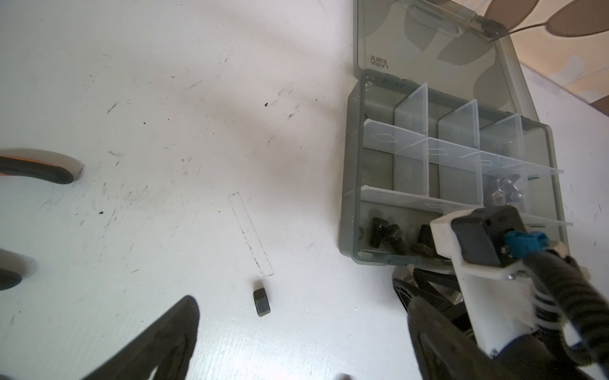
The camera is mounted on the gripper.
Of the pair the surface at 406,70 and the surface at 375,247, the one farther out is the surface at 406,70.
Checking the surface at 316,319 against the surface at 476,276, the farther from the camera turns out to be the surface at 316,319.
The surface at 350,261 sits 24.8 cm from the camera.
The distance between the lens and the surface at 273,151 is 24.7 cm.
The direct distance between the surface at 316,319 and the surface at 273,151 works out to 17.9 cm.
In this image, the depth of the surface at 364,180 is roughly 26.8 cm.
